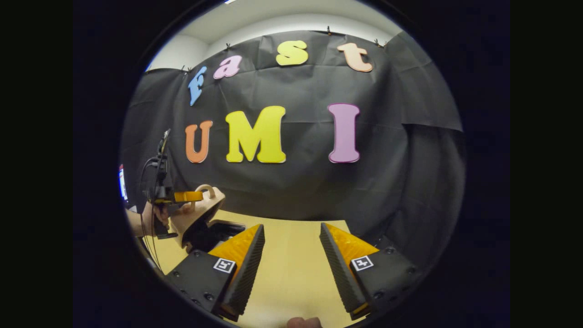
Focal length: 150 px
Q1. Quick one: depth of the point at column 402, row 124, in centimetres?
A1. 63.0 centimetres

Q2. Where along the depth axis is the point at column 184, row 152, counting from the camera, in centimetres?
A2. 88.0 centimetres

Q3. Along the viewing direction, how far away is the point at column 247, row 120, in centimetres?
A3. 74.3 centimetres

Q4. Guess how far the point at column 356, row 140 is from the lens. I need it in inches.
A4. 26.9 inches

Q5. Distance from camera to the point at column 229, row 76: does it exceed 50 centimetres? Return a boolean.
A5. true

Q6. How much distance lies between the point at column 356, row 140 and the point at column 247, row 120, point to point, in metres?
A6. 0.593 metres

